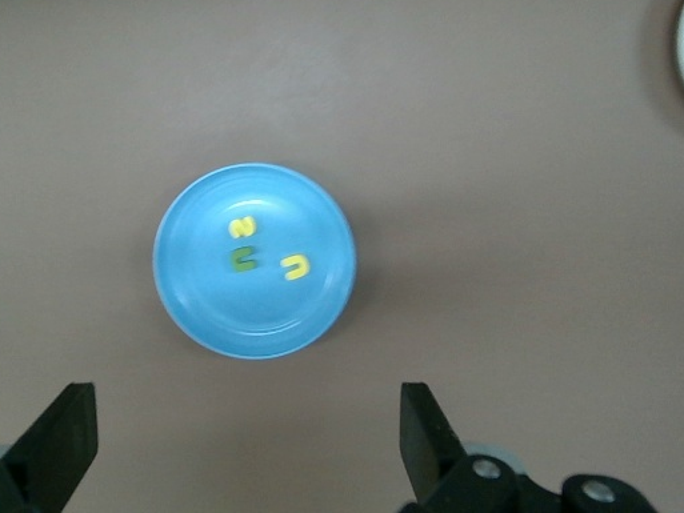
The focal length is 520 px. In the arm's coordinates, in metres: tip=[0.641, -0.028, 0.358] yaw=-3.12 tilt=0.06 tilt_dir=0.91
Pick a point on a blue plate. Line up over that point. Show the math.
Blue plate: at (254, 245)
Spot straight below the gripper: (286, 212)
Offset right in the image ≈ -0.033 m
Offset up in the image ≈ -0.034 m
Image right, in the arm's axes = (cos(yaw), sin(yaw)) = (cos(-3.12), sin(-3.12)) = (-1.000, -0.022)
Image up, in the arm's axes = (-sin(yaw), cos(yaw)) = (0.022, -1.000)
Move = offset right · image right + offset up · image up = -0.033 · (-1.000, -0.022) + (-0.034) · (0.022, -1.000) = (0.032, 0.035) m
Goal = tip + move = (0.641, -0.028) + (0.032, 0.035) = (0.673, 0.007) m
Distance to move = √(0.032² + 0.035²) = 0.047 m
Already lined up (within 0.02 m)? 0.047 ≥ 0.02, so no
